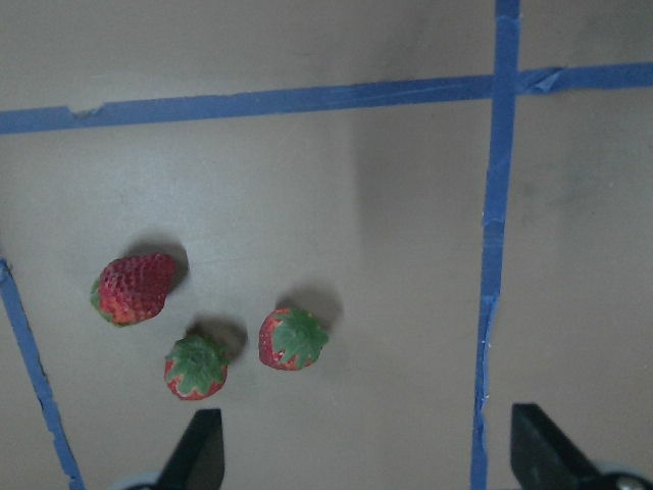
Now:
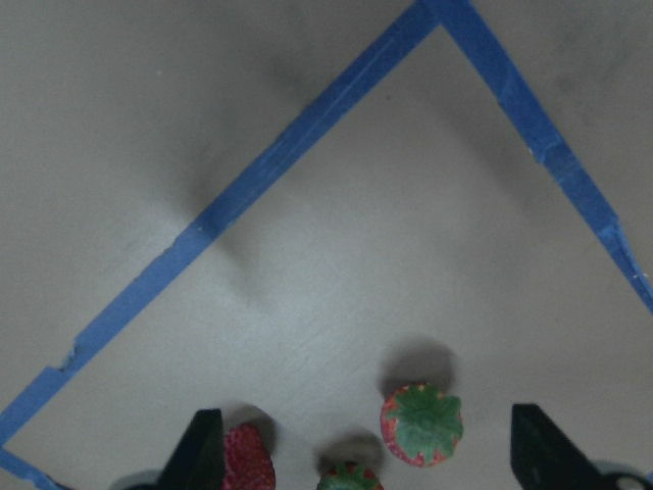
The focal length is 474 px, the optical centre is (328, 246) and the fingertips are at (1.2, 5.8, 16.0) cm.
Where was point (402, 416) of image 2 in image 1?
[288, 320]
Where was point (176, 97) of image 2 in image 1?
[315, 10]
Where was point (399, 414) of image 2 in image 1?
[286, 318]
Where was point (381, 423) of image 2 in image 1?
[265, 321]
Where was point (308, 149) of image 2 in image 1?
[364, 107]
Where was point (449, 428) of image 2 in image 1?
[313, 348]
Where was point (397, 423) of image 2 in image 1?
[280, 323]
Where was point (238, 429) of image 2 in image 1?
[163, 255]
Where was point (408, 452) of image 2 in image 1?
[274, 346]
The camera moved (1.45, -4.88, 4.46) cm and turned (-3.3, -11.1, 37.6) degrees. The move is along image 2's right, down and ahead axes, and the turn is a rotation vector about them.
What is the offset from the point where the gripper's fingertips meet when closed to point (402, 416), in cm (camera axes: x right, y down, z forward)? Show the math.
In image 1: (288, 320)
Lens distortion: small
Corrected for the turn = (288, 320) rotated by (3.3, 11.1, -37.6) degrees = (419, 275)
Shift in y = 275 − 416 = -141 px
Pixels from centre = 275 − 246 = 29 px
Depth = (focal length × move down − pixels from centre × move ahead) / shift = (474 × (-4.88) − 29 × 4.46) / (-141) = (-2313.12 − 129.34) / (-141) = -2442.46 / (-141) = 17.3 cm
Right of the camera = (x − centre x) × depth / focal length = (402 − 328) × 17.3 / 474 = 2.7 cm
Down from the camera = (y − centre y) × depth / focal length = (416 − 246) × 17.3 / 474 = 6.2 cm
Offset = (right, down, depth) − fingertips = (2.7, 6.2, 17.3) − (1.2, 5.8, 16.0) = (1.5, 0.4, 1.3) cm
If I closed now, would that point be between the fingertips? maybe
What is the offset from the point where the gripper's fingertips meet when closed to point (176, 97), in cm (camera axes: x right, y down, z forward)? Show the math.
In image 1: (315, 10)
Lens distortion: small
Corrected for the turn = (315, 10) rotated by (3.3, 11.1, -37.6) degrees = (249, 10)
Shift in y = 10 − 97 = -87 px
Pixels from centre = 10 − 246 = -236 px
Depth = (focal length × move down − pixels from centre × move ahead) / shift = (474 × (-4.88) − (-236) × 4.46) / (-87) = (-2313.12 − (-1052.56)) / (-87) = -1260.56 / (-87) = 14.5 cm
Right of the camera = (x − centre x) × depth / focal length = (176 − 328) × 14.5 / 474 = -4.6 cm
Down from the camera = (y − centre y) × depth / focal length = (97 − 246) × 14.5 / 474 = -4.6 cm
Offset = (right, down, depth) − fingertips = (-4.6, -4.6, 14.5) − (1.2, 5.8, 16.0) = (-5.8, -10.4, -1.5) cm
If I closed now, would that point be between the fingertips? no
